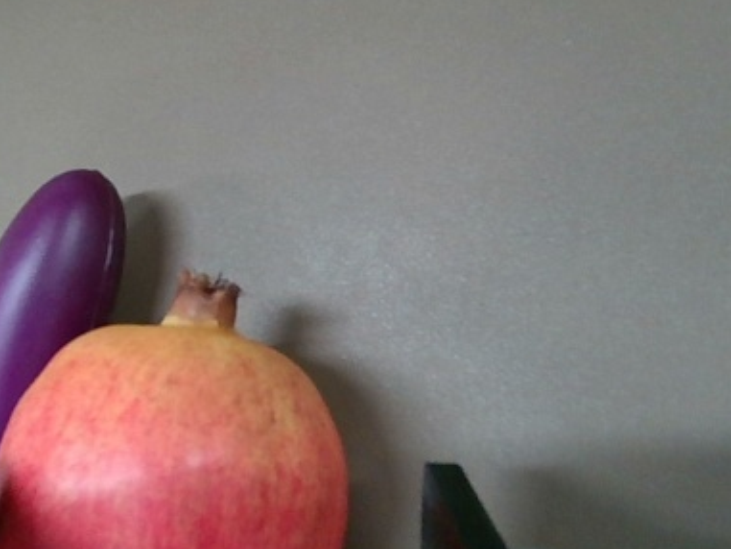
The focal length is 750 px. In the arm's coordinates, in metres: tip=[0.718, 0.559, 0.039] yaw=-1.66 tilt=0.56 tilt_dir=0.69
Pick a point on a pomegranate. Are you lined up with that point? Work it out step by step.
Pomegranate: pixel (167, 494)
Where the gripper would land: (211, 478)
Offset right in the picture ≈ 0.006 m (measured parallel to the ground, though from here the point appears left of the landing spot)
Offset up in the picture ≈ 0.000 m
Picture right, in the arm's axes = (cos(yaw), sin(yaw)) = (cos(-1.66), sin(-1.66)) = (-0.089, -0.996)
Picture up, in the arm's axes = (-sin(yaw), cos(yaw)) = (0.996, -0.089)
Move = offset right × picture right + offset up × picture up = 0.006 × (-0.089, -0.996) + 0.000 × (0.996, -0.089) = (-0.001, -0.006) m
Goal = tip + move = (0.718, 0.559) + (-0.001, -0.006) = (0.717, 0.553) m
Distance to move = √((-0.001)² + (-0.006)²) = 0.006 m
Lined up (within 0.02 m)? 0.006 < 0.02, so yes
